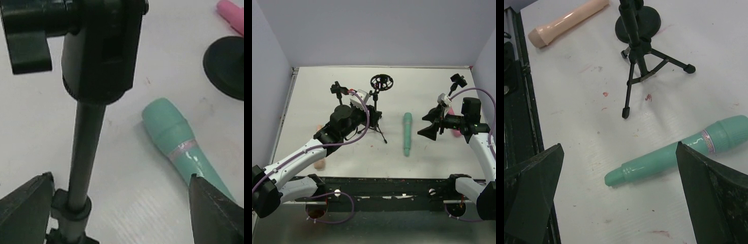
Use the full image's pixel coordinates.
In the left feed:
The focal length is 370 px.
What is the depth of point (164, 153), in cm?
41.4
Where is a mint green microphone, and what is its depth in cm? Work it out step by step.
Pixel: (185, 157)
Endpoints: (172, 163), (199, 146)
Size in pixels = √((199 − 172)² + (163 − 146)²) = 32 px
Physical size ≈ 3.5 cm
Distance = focal length × physical size / size in pixels = 370 × 3.5 / 32 = 40.5 cm
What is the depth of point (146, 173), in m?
0.42
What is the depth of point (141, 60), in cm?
50.2
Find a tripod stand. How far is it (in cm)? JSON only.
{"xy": [83, 144], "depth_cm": 15.1}
